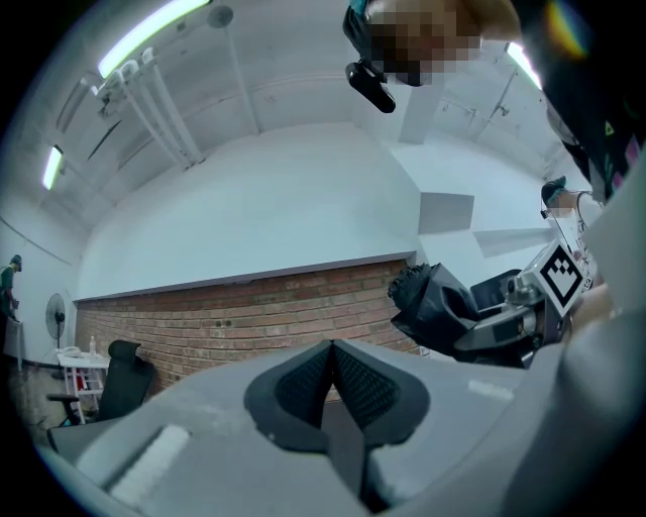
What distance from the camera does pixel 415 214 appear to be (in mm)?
675

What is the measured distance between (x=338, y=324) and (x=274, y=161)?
49.27 inches

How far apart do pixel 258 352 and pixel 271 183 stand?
103.5cm

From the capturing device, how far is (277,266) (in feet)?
2.32

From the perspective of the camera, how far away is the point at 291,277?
32.39 inches

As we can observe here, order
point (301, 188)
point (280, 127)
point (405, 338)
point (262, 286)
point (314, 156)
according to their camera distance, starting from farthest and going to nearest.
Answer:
point (280, 127) > point (314, 156) > point (301, 188) > point (262, 286) > point (405, 338)

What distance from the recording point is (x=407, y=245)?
733 millimetres

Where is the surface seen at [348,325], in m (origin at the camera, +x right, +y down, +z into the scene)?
(0.114, 0.326, 0.719)

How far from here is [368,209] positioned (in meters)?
0.83

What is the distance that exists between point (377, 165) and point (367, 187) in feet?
0.96

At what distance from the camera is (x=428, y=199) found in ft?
2.00

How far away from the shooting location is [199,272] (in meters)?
0.71

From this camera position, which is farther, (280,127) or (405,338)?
(280,127)

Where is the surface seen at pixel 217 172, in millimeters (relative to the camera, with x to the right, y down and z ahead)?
(-944, -771, 1056)

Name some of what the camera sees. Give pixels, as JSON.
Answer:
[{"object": "umbrella", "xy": [430, 303]}]

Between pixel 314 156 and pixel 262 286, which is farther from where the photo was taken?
pixel 314 156

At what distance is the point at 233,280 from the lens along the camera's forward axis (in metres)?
0.74

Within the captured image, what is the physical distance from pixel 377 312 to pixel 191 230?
125.7 centimetres
